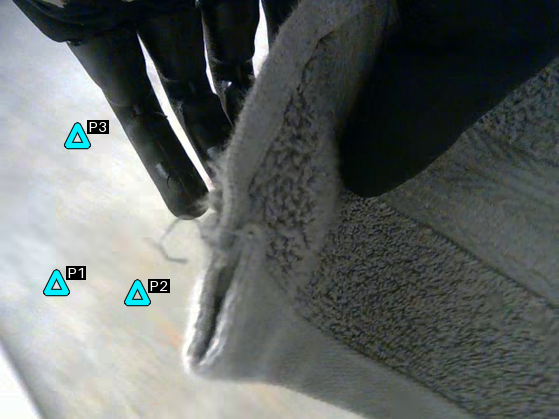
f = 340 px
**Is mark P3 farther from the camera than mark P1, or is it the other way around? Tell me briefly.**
Mark P3, by depth.

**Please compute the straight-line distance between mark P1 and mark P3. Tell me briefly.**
approx 32.3 centimeters

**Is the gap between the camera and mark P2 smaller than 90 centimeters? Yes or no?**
Yes

